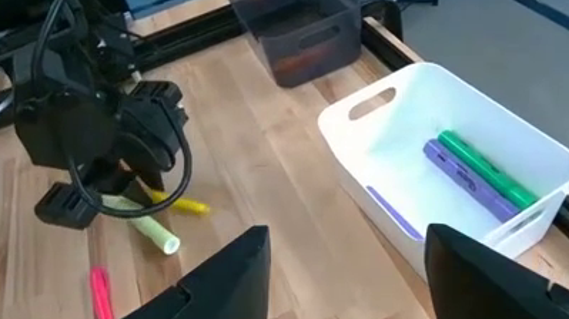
Input: Should the robot move its gripper left or right to line up with the purple marker @ (438, 154)?
Output: right
Input: As seen from the wrist camera, should the green marker @ (479, 164) be pushed left or right so that it lines up with the gripper?
Output: left
